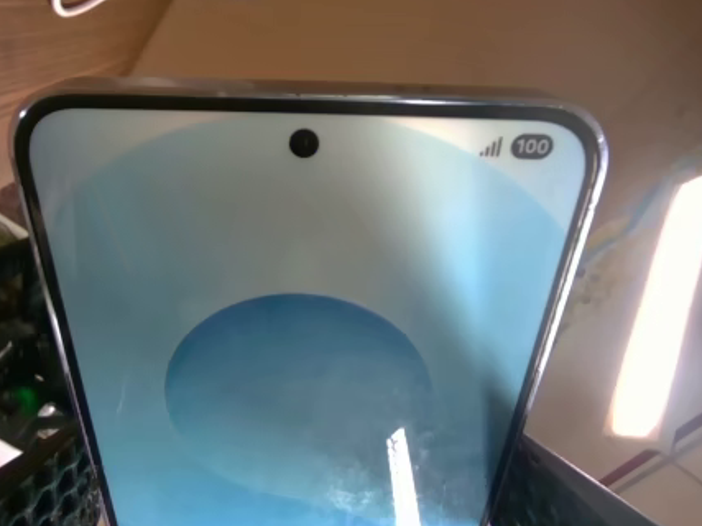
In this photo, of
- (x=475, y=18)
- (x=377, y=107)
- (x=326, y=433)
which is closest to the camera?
(x=377, y=107)

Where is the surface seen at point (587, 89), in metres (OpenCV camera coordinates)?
(0.353, -0.260, 0.831)

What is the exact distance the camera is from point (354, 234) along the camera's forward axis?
0.072m

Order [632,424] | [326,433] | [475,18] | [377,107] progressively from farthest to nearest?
1. [632,424]
2. [475,18]
3. [326,433]
4. [377,107]

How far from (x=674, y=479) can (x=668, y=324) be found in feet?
2.563

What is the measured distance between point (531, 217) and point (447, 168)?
0.013m

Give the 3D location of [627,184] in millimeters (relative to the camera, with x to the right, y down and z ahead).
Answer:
(439, -125, 893)

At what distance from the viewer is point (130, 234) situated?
0.070m

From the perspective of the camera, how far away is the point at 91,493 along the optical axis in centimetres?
8.8

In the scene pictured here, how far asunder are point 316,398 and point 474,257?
0.033 meters

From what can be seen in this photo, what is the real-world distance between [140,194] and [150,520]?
6.2 centimetres

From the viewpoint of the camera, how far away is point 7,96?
497mm

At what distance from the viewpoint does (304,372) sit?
0.082m

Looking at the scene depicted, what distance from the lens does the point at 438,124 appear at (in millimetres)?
66

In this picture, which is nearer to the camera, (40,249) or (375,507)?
(40,249)

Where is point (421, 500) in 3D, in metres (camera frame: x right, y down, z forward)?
(0.012, 0.042, 0.096)

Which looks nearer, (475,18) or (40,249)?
(40,249)

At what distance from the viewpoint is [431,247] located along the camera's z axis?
0.240 feet

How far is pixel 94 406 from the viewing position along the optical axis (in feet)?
0.271

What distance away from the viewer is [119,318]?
7.6 cm

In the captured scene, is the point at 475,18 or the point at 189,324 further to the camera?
the point at 475,18

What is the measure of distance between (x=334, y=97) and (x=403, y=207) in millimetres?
17

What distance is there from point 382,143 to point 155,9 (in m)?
0.808
